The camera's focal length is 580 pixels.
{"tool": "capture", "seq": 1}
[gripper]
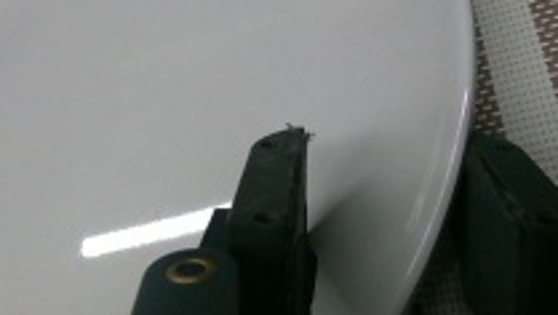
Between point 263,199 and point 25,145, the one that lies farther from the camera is point 25,145.
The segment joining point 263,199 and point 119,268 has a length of 5.5 centimetres.
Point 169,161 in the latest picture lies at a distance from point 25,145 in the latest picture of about 5.9 centimetres.
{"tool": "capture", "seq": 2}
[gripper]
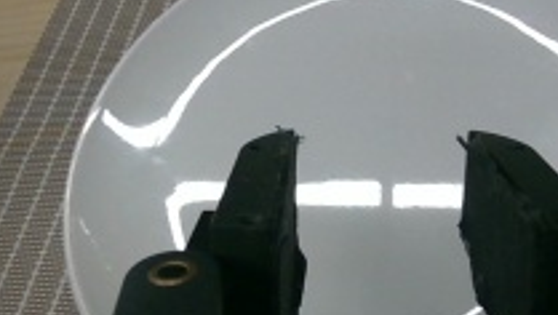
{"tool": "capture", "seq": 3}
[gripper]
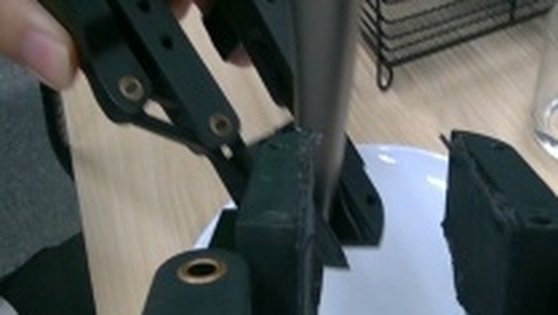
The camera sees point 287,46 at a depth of 16.3 centimetres.
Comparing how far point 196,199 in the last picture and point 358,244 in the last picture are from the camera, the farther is point 196,199 in the last picture.
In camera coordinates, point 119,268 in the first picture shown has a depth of 11.9 centimetres.
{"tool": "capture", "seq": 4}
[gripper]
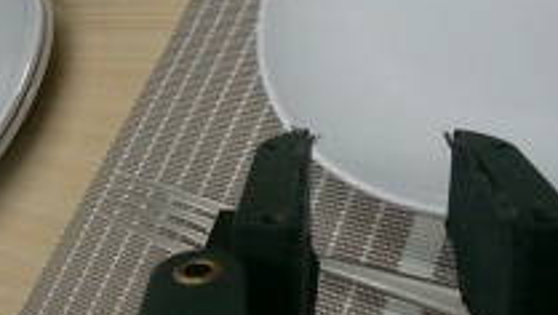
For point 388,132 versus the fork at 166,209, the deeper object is the fork at 166,209.
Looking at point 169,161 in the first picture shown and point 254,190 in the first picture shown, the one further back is point 169,161 in the first picture shown.
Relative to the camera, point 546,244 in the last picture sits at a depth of 6.6 centimetres.
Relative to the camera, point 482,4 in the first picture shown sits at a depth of 12.8 centimetres.
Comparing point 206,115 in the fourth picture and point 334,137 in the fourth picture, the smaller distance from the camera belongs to point 334,137 in the fourth picture.
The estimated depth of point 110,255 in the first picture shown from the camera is 12.3 centimetres.
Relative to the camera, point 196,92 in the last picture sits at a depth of 26.2 centimetres.
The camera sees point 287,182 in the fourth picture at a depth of 8.3 centimetres.
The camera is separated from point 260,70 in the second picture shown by 22.9 centimetres.
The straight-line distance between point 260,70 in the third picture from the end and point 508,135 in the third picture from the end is 9.7 centimetres.
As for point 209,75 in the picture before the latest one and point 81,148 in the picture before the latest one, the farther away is point 81,148 in the picture before the latest one.
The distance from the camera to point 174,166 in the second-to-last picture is 39.2 centimetres.
